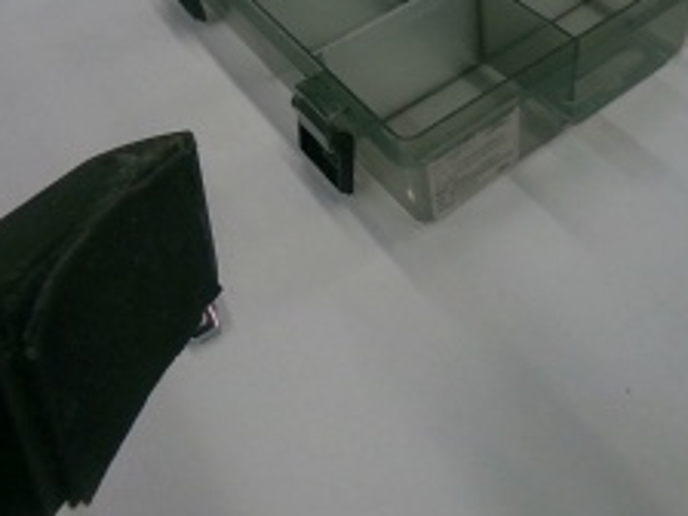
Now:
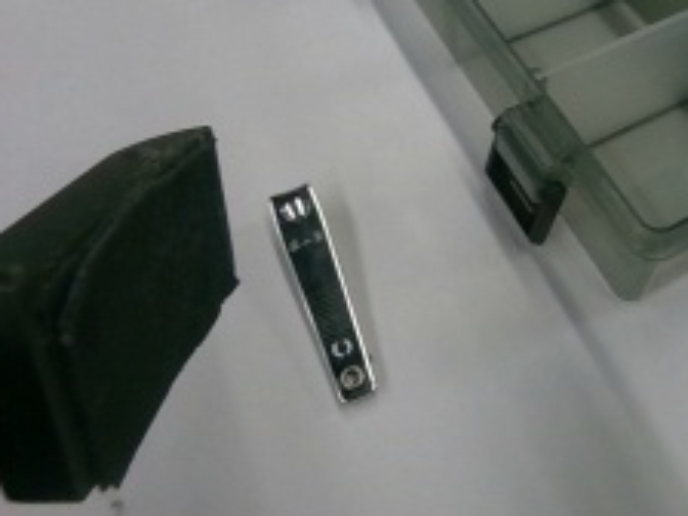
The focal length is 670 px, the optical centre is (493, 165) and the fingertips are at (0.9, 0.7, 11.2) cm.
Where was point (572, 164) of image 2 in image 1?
[350, 113]
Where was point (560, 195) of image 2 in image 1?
[349, 143]
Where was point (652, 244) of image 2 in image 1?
[414, 154]
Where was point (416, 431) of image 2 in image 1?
[257, 353]
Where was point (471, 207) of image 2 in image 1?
[294, 180]
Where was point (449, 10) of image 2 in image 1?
[252, 25]
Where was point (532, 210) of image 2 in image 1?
[334, 163]
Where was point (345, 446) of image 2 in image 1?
[195, 382]
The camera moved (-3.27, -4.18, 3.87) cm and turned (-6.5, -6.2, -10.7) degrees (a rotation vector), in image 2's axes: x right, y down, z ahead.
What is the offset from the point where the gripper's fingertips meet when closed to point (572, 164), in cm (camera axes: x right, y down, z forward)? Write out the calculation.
In image 1: (350, 113)
Lens distortion: small
Corrected for the turn = (350, 113) rotated by (6.5, 6.2, 10.7) degrees = (441, 18)
Parallax in y = 18 − 164 = -146 px
Pixels from centre = 18 − 165 = -147 px
Depth = (focal length × move down − pixels from centre × move ahead) / parallax = (670 × (-4.18) − (-147) × 3.87) / (-146) = (-2800.6 − (-568.89)) / (-146) = -2231.71 / (-146) = 15.3 cm
Right of the camera = (x − centre x) × depth / focal length = (572 − 493) × 15.3 / 670 = 1.8 cm
Down from the camera = (y − centre y) × depth / focal length = (164 − 165) × 15.3 / 670 = 0.0 cm
From the fingertips = (right, down, depth) − fingertips = (1.8, 0.0, 15.3) − (0.9, 0.7, 11.2) = (0.9, -0.7, 4.1) cm
Between the fingers? no
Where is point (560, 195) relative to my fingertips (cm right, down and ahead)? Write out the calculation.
In image 1: (349, 143)
Lens distortion: small
Corrected for the turn = (349, 143) rotated by (6.5, 6.2, 10.7) degrees = (435, 48)
Parallax in y = 48 − 195 = -147 px
Pixels from centre = 48 − 165 = -117 px
Depth = (focal length × move down − pixels from centre × move ahead) / parallax = (670 × (-4.18) − (-117) × 3.87) / (-147) = (-2800.6 − (-452.79)) / (-147) = -2347.81 / (-147) = 16.0 cm
Right of the camera = (x − centre x) × depth / focal length = (560 − 493) × 16.0 / 670 = 1.6 cm
Down from the camera = (y − centre y) × depth / focal length = (195 − 165) × 16.0 / 670 = 0.7 cm
From the fingertips = (right, down, depth) − fingertips = (1.6, 0.7, 16.0) − (0.9, 0.7, 11.2) = (0.7, 0.0, 4.8) cm
Between the fingers? no
